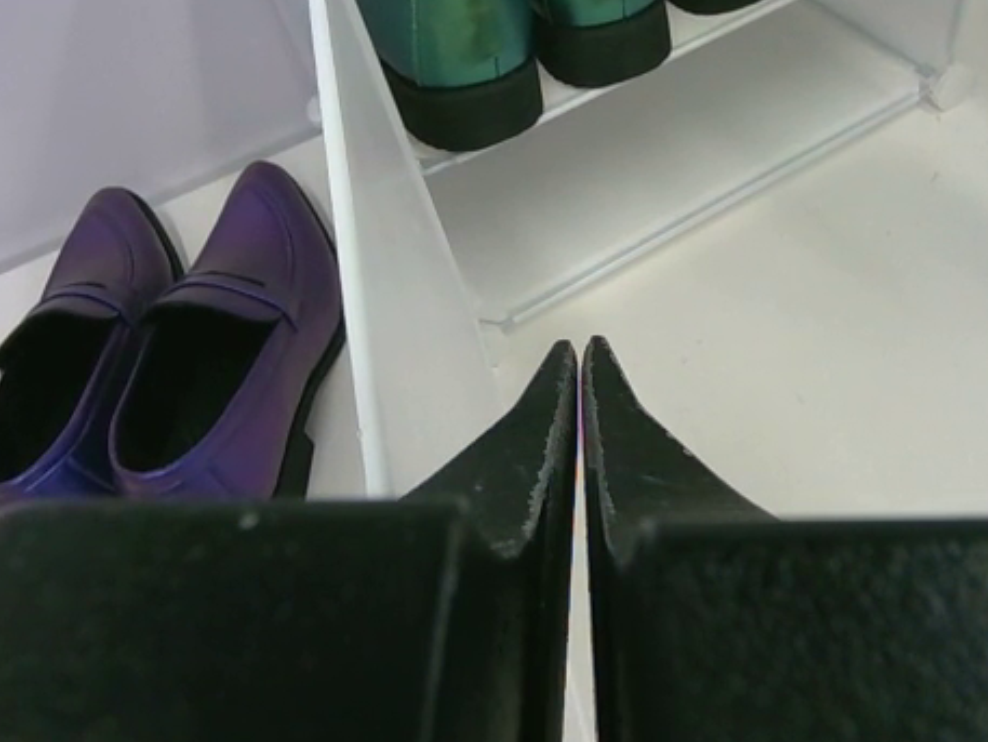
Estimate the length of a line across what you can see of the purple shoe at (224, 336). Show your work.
Real size ≈ 10.9 cm
Endpoints: (147, 316), (329, 364)
Size in the image = √((329 - 147)² + (364 - 316)²) = 188 px
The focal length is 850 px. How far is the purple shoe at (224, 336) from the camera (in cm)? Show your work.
Distance = focal length · real size / size in the image = 850 · 10.9 / 188 = 49.3 cm
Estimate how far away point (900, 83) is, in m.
0.650
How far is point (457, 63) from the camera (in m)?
0.419
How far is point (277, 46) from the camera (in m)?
0.679
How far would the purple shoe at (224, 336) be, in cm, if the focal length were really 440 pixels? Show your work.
Distance = focal length · real size / size in the image = 440 · 10.9 / 188 = 25.5 cm
